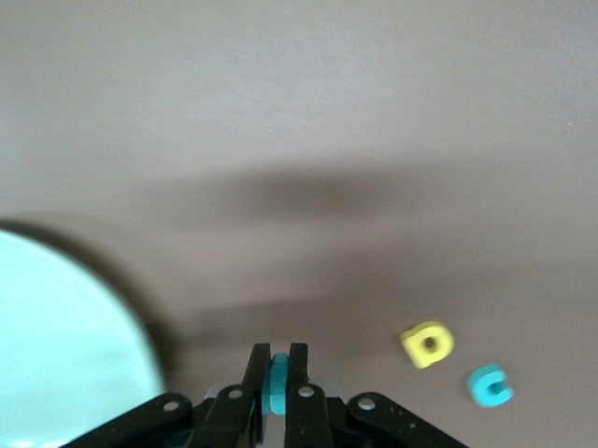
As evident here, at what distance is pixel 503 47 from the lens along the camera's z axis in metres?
0.184

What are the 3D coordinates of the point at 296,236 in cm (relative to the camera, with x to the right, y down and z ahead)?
(-0.3, 0.5, 20.6)

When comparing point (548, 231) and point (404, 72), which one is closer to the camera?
point (404, 72)

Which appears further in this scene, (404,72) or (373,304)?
(373,304)

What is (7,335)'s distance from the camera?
0.686 ft

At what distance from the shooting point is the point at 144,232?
0.203 meters

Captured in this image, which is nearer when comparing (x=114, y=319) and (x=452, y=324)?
(x=114, y=319)

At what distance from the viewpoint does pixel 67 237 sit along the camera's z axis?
20.3cm

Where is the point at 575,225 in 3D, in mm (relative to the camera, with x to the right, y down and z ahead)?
(157, -2, 206)

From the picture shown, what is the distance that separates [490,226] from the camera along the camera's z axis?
0.206 meters

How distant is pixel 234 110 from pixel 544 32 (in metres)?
0.163

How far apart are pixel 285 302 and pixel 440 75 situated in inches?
5.94

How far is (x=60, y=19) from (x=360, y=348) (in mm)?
241

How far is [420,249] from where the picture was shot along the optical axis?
0.683ft

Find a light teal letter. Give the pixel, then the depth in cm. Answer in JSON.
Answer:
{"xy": [276, 383], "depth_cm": 14.5}

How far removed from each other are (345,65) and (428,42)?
0.143 feet

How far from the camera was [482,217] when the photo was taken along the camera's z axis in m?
0.204

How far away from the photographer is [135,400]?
8.42 inches
